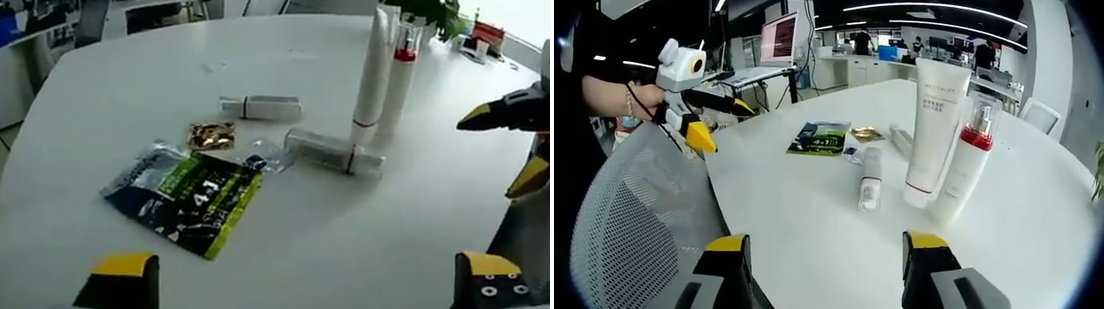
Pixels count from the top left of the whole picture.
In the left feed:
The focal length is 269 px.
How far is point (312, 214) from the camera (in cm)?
26.3
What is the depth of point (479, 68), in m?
0.88
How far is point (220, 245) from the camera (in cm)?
22.0
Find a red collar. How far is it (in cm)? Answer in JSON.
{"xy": [406, 55], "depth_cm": 32.4}
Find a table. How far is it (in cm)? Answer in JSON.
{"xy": [268, 264], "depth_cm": 21.1}
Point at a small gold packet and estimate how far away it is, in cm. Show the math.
Pixel: (211, 135)
Opposite edges: (186, 139), (234, 135)
Size in the image = √((234 - 186)² + (139 - 135)²) = 48 px
True size ≈ 6.6 cm
Depth = focal length × true size / size in the image = 269 × 6.6 / 48 = 37.0 cm
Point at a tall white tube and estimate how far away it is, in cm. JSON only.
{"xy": [371, 79], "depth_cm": 31.0}
